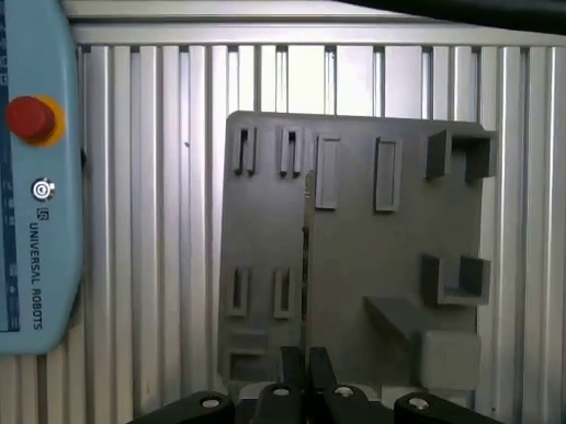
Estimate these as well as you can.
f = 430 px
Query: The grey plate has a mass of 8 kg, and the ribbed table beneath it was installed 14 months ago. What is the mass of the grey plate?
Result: 8 kg
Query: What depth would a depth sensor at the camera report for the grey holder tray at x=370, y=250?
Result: 34.7 centimetres
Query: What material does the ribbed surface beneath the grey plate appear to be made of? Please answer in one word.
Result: Metal
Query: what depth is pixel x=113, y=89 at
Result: 35.2 centimetres
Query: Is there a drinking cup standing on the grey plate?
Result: No, there is no drinking cup on the grey plate.
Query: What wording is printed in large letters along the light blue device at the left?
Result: UNIVERSAL ROBOTS
